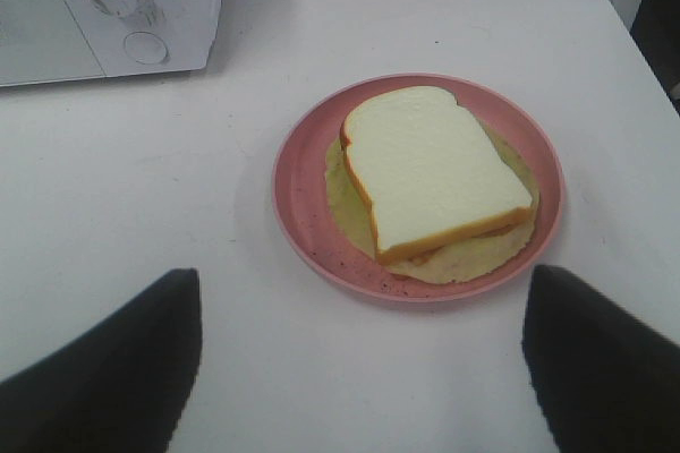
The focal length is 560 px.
(1) sideways offset the round pink plate at (304, 208) vs gripper
Solution: 3.8 cm to the left
(2) sideways offset the sandwich at (431, 170) vs gripper
Solution: 5.1 cm to the right
(3) Is the round pink plate at (304, 208) still farther away than 17 cm along the line the tool tip is pointing? Write 1 for yes and 0 for no.
Solution: 1
(4) What advance is still needed to bring the fingertips level with the sandwich at (431, 170)?
Solution: ~25.3 cm
